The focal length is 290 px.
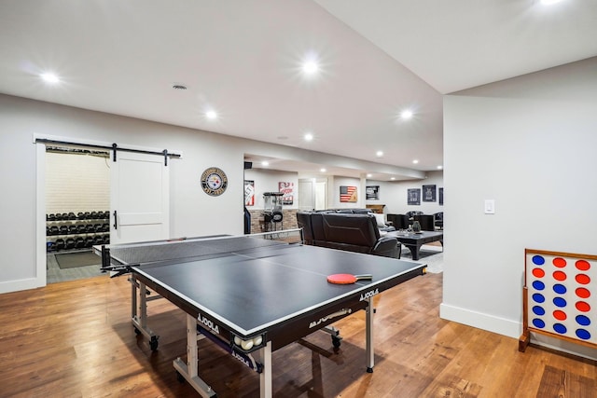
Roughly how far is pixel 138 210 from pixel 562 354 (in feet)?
17.0

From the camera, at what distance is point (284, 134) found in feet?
18.6

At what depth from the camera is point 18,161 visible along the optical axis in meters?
3.64

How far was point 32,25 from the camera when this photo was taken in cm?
212

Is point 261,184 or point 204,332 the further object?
point 261,184

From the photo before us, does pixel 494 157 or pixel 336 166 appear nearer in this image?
pixel 494 157

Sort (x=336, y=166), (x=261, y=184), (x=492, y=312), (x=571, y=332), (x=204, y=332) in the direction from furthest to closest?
(x=261, y=184) > (x=336, y=166) > (x=492, y=312) > (x=571, y=332) > (x=204, y=332)

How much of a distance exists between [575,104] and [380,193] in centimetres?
1257

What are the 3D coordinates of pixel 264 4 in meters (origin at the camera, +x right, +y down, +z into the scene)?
(-0.22, -1.27, 1.87)

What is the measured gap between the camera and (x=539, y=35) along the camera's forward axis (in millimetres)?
1844

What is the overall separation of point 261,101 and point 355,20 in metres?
2.21

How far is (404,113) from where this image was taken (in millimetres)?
4312

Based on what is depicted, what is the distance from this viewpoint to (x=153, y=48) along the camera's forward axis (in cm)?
244

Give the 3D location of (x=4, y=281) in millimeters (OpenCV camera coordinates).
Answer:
(-3639, 1015, 3561)

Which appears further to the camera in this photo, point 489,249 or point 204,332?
point 489,249

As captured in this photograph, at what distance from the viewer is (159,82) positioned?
10.3ft

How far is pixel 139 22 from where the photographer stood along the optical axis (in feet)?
6.79

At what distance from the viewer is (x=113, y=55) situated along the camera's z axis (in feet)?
8.38

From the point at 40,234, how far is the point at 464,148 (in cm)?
514

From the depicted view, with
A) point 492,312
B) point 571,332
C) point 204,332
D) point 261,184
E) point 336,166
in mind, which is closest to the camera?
point 204,332

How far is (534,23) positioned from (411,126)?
11.2 feet

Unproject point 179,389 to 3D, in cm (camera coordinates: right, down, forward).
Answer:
(-73, 117, 178)

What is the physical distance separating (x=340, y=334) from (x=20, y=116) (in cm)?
463
